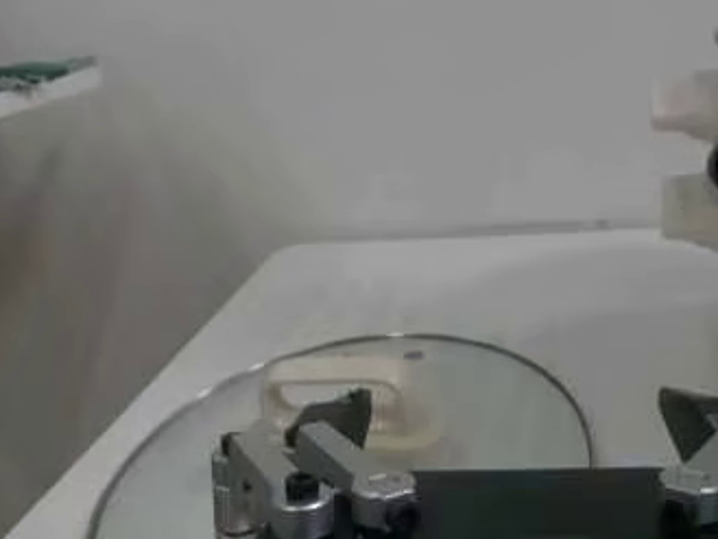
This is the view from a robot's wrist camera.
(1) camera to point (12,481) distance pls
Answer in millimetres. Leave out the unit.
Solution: 1051
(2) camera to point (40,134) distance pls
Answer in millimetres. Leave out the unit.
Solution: 815
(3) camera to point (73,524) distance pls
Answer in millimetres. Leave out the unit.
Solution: 433
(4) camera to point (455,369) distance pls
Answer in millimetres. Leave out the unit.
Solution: 493
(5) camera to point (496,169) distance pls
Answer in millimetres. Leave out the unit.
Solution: 692
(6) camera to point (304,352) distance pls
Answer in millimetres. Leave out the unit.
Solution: 557
